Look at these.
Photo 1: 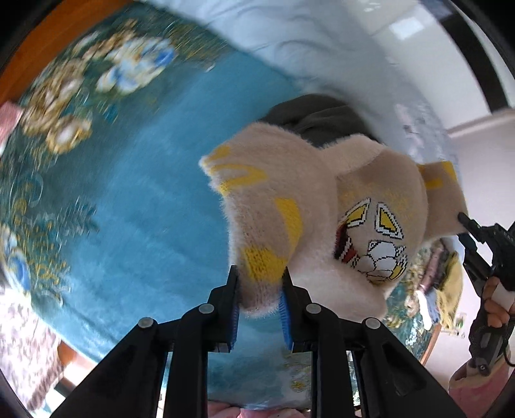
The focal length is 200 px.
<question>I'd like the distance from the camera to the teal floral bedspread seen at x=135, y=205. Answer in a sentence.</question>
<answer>Relative to the camera, the teal floral bedspread seen at x=135, y=205 sits at a depth of 248 mm.</answer>
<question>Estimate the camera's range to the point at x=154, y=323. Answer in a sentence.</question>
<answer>The camera sees the point at x=154, y=323 at a depth of 66 mm.</answer>
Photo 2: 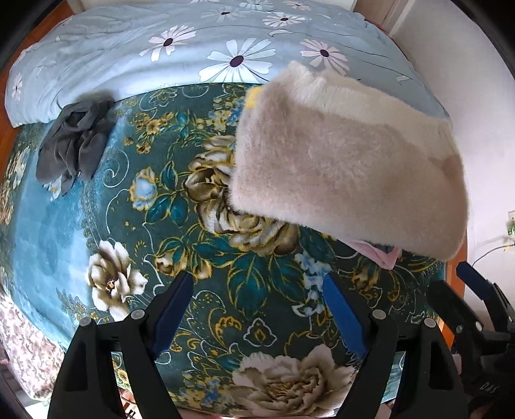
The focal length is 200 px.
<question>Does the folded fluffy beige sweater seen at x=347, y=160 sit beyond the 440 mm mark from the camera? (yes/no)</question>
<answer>No</answer>
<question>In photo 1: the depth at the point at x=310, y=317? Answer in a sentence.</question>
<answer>Seen from the camera, the point at x=310, y=317 lies at a depth of 69 mm.</answer>
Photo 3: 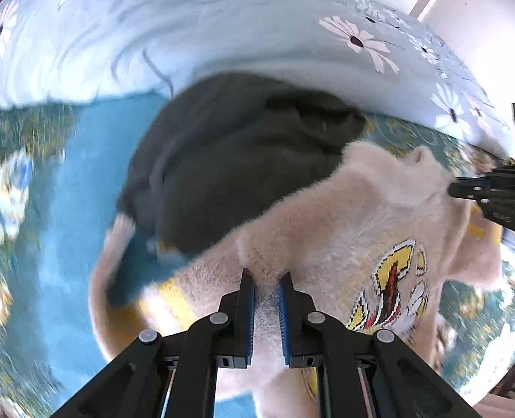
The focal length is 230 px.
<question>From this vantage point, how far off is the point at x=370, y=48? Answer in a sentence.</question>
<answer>The depth at the point at x=370, y=48 is 328 mm.</answer>
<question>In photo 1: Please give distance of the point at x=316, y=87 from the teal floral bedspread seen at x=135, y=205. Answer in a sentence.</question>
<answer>The point at x=316, y=87 and the teal floral bedspread seen at x=135, y=205 sit about 428 mm from each other.</answer>
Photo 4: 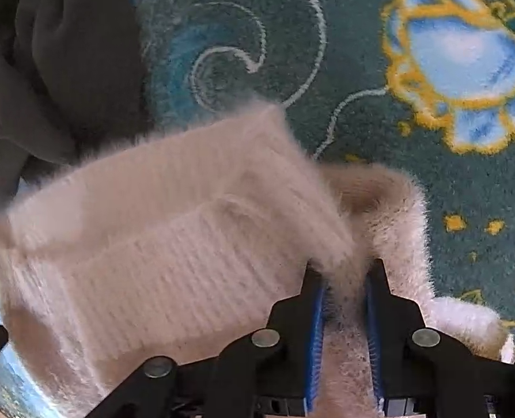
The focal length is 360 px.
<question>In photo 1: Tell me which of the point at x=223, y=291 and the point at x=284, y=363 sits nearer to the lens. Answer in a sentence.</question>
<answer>Depth-wise, of the point at x=223, y=291 and the point at x=284, y=363, the nearer is the point at x=223, y=291.</answer>
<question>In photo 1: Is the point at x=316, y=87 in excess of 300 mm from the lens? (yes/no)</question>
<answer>Yes</answer>
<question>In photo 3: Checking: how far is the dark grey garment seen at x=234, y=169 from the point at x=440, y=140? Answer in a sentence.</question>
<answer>A string stretched from the dark grey garment seen at x=234, y=169 to the point at x=440, y=140 would measure 439 mm.</answer>
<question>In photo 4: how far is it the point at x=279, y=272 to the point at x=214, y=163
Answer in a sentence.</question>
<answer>The point at x=279, y=272 and the point at x=214, y=163 are 54 mm apart.</answer>
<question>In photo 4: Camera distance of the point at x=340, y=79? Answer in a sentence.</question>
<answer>The estimated depth of the point at x=340, y=79 from the camera is 143 mm.</answer>
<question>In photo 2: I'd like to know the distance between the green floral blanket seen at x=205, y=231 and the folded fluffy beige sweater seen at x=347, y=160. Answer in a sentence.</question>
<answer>The real-world distance between the green floral blanket seen at x=205, y=231 and the folded fluffy beige sweater seen at x=347, y=160 is approximately 244 mm.</answer>
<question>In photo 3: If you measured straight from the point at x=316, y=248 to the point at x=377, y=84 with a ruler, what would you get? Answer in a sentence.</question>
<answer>Going straight from the point at x=316, y=248 to the point at x=377, y=84 covers 379 mm.</answer>
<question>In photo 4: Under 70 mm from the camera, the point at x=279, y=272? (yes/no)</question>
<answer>No</answer>
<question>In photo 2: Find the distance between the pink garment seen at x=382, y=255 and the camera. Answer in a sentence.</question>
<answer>From the look of it, the pink garment seen at x=382, y=255 is 298 mm from the camera.</answer>
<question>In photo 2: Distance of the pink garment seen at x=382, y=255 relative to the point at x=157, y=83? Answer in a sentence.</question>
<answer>Between the point at x=157, y=83 and the pink garment seen at x=382, y=255, the distance is 634 mm.</answer>
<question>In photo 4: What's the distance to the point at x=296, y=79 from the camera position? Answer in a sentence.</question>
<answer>The camera is separated from the point at x=296, y=79 by 150 mm.</answer>
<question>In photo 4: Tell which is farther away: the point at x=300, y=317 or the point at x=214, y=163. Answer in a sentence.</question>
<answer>Of the pair the point at x=300, y=317 and the point at x=214, y=163, the one farther out is the point at x=214, y=163.</answer>
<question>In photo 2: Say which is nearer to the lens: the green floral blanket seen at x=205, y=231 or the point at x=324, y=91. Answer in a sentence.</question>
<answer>Of the two, the green floral blanket seen at x=205, y=231 and the point at x=324, y=91, the one nearest the camera is the point at x=324, y=91.</answer>
